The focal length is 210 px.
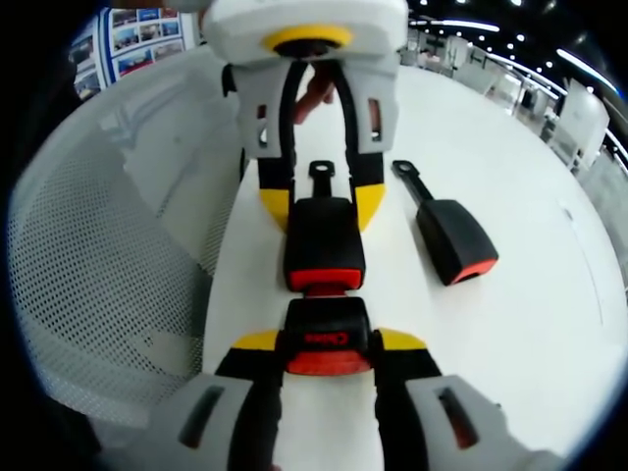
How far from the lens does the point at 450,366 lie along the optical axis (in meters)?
0.104

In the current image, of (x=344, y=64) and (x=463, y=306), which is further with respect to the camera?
(x=463, y=306)

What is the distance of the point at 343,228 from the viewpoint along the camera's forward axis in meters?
0.138

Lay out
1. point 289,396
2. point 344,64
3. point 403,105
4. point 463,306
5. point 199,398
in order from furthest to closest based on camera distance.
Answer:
point 403,105 > point 463,306 > point 289,396 > point 344,64 > point 199,398

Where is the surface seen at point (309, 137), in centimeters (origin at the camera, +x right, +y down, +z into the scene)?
(-1.6, -14.6, 26.8)

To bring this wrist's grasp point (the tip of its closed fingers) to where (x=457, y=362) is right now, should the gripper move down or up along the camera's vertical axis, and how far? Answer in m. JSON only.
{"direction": "down", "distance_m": 0.024}

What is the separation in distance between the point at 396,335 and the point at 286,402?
80 mm

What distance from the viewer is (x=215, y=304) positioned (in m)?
0.138

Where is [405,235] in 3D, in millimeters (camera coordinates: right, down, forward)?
(73, -4, 168)

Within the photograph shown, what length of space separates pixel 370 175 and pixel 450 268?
0.288 ft

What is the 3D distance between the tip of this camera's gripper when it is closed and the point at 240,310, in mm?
63

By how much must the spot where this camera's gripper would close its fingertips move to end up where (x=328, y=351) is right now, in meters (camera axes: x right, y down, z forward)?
(0.000, -0.004, -0.028)

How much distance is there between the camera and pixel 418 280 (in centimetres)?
14.4

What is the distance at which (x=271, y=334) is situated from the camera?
0.311ft

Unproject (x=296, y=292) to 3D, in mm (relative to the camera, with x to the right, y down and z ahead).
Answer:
(-16, 36, 140)

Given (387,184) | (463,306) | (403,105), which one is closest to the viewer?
(463,306)

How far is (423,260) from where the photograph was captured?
0.505 ft

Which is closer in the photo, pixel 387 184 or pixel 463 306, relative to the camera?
pixel 463 306

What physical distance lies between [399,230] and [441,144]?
0.697 ft

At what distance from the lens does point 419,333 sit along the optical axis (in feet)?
0.399

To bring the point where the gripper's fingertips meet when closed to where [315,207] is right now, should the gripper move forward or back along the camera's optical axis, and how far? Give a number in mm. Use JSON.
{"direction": "forward", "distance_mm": 26}

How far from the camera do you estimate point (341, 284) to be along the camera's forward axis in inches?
5.08

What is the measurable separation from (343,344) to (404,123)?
14.31 inches

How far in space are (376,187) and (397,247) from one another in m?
0.055

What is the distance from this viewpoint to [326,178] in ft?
0.672

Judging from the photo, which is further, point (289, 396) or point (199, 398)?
point (289, 396)

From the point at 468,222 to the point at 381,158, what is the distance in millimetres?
93
